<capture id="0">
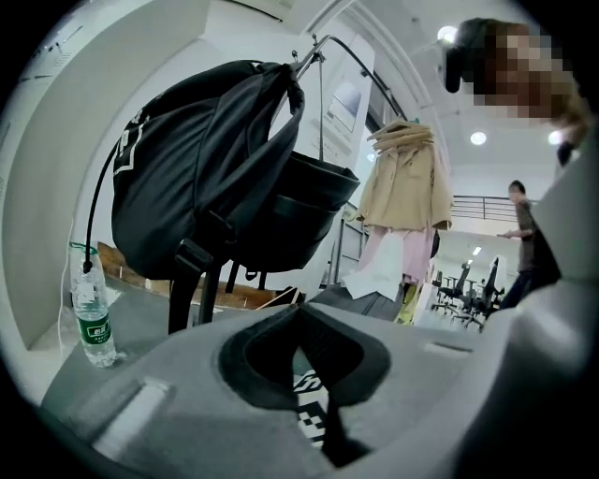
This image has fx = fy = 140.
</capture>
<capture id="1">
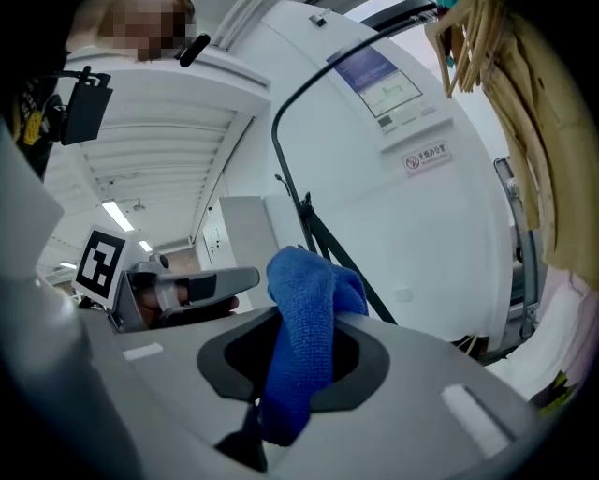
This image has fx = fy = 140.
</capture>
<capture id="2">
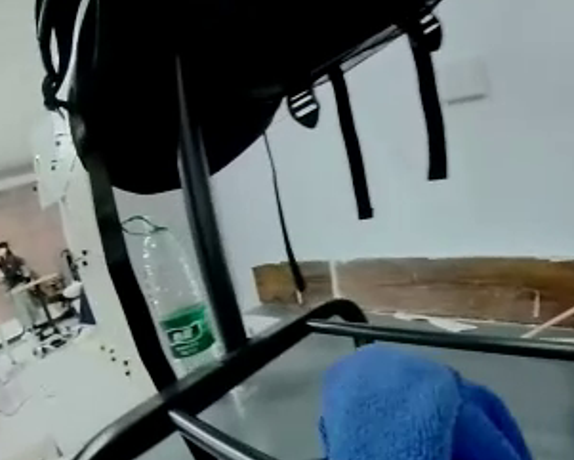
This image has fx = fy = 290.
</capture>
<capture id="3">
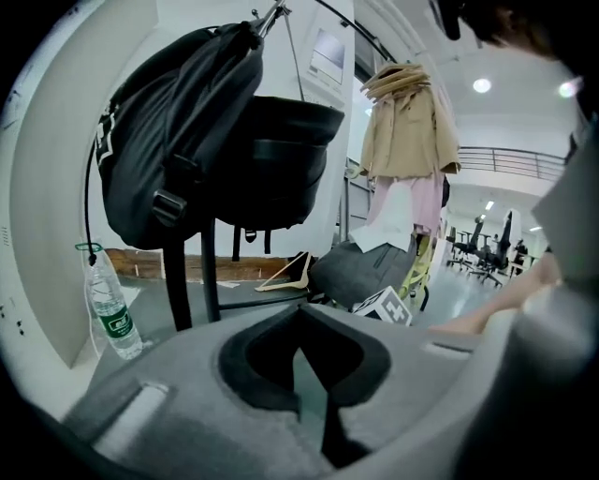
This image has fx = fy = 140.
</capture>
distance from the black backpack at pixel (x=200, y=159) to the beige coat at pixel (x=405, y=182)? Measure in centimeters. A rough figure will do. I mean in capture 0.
97 centimeters

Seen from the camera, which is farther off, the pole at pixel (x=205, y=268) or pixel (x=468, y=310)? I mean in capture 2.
pixel (x=468, y=310)

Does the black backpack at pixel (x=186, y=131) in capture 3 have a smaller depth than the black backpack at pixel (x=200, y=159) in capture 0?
yes

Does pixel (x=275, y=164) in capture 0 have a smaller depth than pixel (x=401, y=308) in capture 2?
yes

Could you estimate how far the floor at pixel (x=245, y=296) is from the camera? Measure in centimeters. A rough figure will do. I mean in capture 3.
64 centimeters

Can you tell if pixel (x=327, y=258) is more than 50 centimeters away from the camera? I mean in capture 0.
yes

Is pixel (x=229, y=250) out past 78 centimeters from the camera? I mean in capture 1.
yes

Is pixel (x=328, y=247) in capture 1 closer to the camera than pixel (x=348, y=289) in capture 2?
yes

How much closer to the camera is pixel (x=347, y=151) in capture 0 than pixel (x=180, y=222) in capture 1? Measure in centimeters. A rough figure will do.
245 centimeters

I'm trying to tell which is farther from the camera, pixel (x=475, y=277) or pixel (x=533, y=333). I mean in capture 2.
pixel (x=475, y=277)

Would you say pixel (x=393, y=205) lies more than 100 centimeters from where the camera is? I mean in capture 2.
no

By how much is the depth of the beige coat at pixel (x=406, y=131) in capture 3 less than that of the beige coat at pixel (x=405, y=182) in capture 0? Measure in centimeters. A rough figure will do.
16 centimeters

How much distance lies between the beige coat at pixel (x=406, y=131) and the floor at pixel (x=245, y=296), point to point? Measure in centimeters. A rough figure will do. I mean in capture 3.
120 centimeters

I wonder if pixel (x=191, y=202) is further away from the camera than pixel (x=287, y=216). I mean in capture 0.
no

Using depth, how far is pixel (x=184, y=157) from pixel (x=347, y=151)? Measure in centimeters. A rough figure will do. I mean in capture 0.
122 centimeters

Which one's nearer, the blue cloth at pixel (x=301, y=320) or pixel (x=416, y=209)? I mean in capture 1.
the blue cloth at pixel (x=301, y=320)

